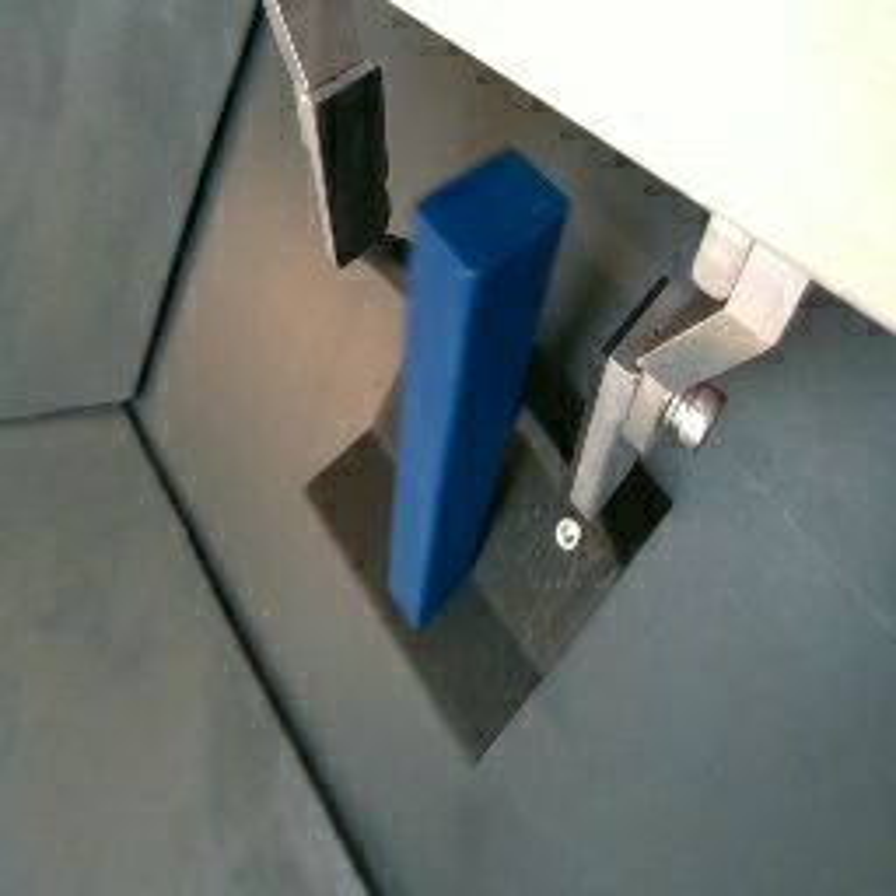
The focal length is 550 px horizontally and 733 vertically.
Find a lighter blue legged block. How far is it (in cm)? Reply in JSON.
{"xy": [488, 239], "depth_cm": 11.5}
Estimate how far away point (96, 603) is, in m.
0.349
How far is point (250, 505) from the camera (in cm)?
33.8
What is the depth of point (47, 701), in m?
0.328
